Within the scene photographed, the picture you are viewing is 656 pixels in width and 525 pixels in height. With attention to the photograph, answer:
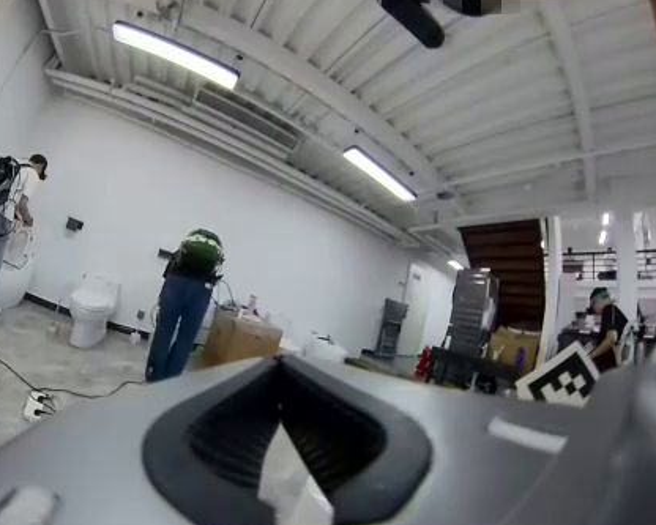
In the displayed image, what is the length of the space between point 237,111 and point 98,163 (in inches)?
67.68

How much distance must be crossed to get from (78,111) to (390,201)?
4.523 m

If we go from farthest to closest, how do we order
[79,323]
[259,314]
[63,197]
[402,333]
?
[402,333] > [259,314] > [63,197] > [79,323]

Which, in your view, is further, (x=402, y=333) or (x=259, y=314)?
(x=402, y=333)

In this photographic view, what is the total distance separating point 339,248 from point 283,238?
1.043m

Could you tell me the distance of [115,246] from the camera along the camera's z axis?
1915 millimetres

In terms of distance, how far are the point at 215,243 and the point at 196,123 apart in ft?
4.974

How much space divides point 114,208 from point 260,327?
209.0 cm

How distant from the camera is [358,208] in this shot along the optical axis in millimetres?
3508

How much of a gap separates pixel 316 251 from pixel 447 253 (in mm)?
2837

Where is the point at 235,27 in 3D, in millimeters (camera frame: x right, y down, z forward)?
(-588, -1747, 1175)

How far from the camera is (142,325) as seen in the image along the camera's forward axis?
6.925 ft

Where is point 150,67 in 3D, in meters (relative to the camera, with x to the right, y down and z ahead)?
(-1.716, -2.023, 1.501)

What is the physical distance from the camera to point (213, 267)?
5.104ft

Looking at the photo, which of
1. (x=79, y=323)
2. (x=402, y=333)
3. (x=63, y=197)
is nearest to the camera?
(x=79, y=323)

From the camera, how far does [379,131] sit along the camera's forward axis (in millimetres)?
2077

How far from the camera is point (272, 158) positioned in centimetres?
257.9

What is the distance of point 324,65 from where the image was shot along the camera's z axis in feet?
5.209

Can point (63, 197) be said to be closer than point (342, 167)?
Yes

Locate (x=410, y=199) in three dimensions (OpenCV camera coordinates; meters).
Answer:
(1.034, -0.757, 2.867)

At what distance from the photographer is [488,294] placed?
3070 millimetres

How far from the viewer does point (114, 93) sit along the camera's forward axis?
142.4cm

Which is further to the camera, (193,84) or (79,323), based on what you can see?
(193,84)
